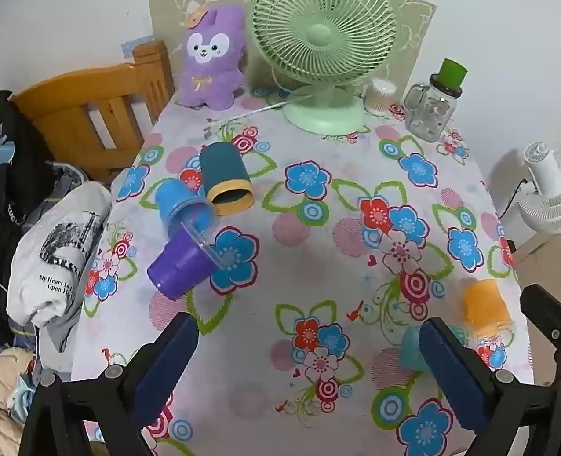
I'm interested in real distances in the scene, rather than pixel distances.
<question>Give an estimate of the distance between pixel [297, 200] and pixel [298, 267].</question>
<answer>roughly 4.3 inches</answer>
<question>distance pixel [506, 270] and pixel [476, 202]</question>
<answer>roughly 5.8 inches</answer>
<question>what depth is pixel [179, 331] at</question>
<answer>roughly 3.8 inches</answer>
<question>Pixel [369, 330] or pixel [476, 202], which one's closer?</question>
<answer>pixel [369, 330]</answer>
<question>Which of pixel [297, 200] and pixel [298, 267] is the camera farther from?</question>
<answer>pixel [297, 200]</answer>
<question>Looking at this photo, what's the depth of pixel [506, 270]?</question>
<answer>roughly 13.8 inches</answer>
